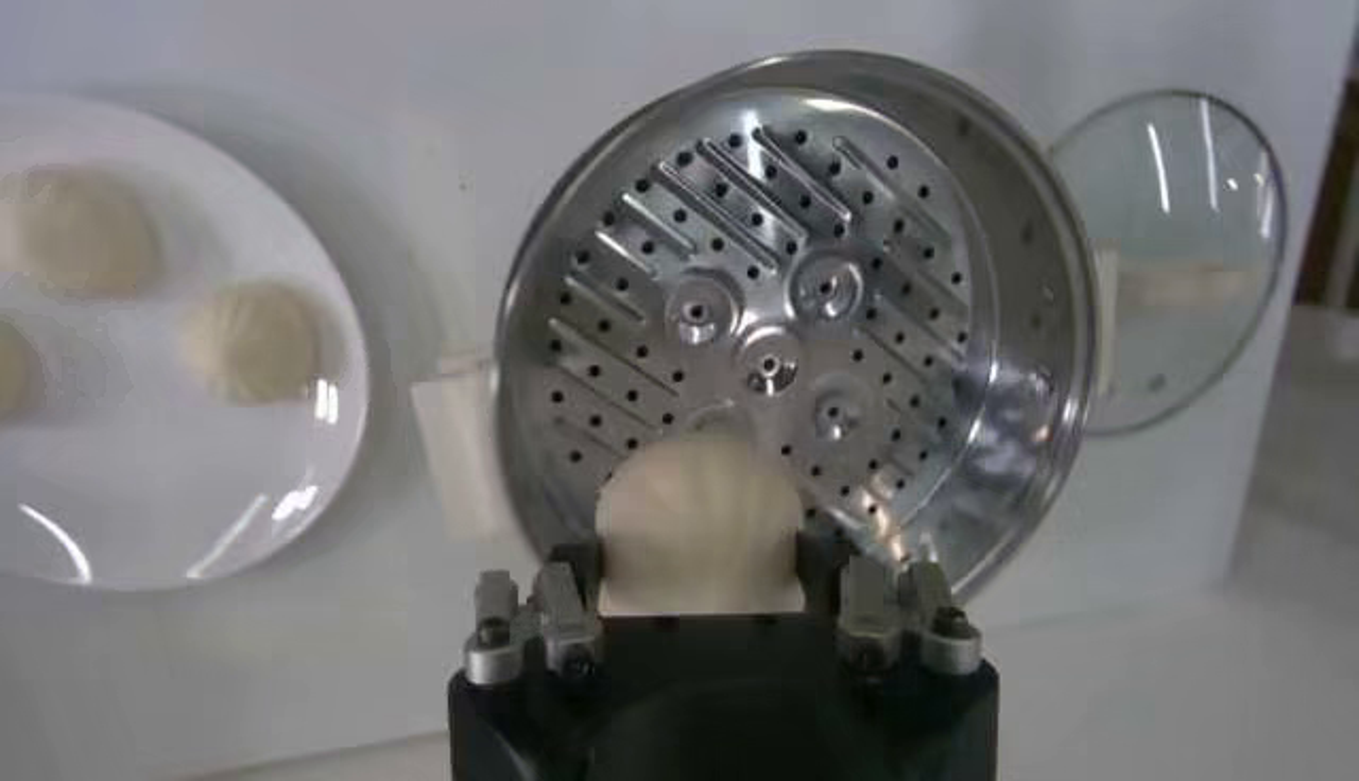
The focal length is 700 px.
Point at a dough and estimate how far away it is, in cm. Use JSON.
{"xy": [77, 240], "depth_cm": 41.5}
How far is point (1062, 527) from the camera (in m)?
0.675
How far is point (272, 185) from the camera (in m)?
0.447
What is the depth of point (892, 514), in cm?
43.4
